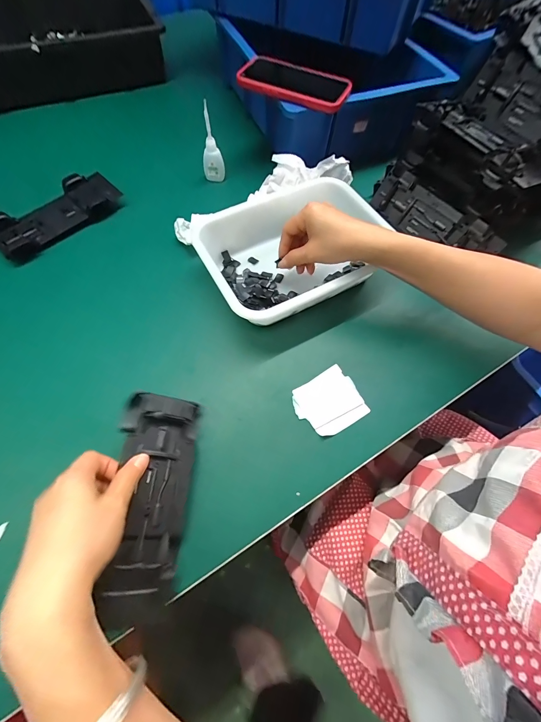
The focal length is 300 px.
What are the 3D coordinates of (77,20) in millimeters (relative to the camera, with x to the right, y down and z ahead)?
(-480, -849, 748)

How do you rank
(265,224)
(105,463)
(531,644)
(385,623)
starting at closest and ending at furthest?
(531,644), (105,463), (385,623), (265,224)

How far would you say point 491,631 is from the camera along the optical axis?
17.2 centimetres

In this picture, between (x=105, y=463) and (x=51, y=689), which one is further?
(x=105, y=463)

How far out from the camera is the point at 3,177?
0.599m

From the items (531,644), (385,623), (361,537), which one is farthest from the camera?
(361,537)

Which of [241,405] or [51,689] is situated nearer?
[51,689]

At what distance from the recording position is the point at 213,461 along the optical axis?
1.073 feet

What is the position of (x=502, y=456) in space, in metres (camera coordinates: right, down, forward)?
(0.187, 0.077, 0.242)

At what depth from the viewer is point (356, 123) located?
0.515 m

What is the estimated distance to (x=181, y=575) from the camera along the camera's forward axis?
283 millimetres

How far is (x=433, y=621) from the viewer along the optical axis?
0.197 m

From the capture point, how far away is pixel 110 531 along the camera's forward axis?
0.698ft

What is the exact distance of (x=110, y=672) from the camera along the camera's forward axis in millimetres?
175

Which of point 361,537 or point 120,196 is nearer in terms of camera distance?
point 361,537

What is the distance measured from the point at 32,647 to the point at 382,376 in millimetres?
375

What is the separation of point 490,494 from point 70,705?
0.945 ft

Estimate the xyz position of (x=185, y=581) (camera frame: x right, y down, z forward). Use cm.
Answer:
(-8.0, 20.7, 28.3)

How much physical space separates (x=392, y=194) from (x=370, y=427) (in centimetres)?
35.0

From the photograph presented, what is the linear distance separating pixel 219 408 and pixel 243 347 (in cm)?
8.8

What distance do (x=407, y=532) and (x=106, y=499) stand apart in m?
0.262

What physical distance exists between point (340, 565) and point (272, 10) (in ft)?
3.144

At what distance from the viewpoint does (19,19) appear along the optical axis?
72.4 cm
